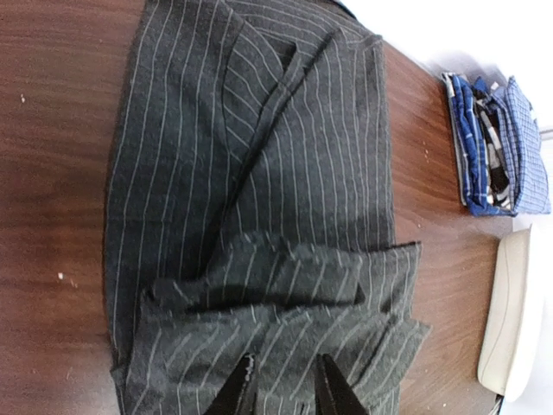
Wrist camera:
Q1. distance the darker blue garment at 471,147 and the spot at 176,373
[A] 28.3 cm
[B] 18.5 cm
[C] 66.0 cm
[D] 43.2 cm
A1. D

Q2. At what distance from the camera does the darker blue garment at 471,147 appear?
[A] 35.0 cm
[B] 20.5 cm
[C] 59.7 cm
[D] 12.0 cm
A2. A

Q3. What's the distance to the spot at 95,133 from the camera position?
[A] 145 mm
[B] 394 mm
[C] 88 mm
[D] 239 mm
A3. A

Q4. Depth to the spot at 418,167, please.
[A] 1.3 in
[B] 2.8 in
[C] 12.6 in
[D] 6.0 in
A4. C

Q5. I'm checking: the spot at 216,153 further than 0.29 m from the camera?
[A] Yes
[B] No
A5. B

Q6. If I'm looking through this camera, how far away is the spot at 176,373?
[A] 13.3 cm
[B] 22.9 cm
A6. A

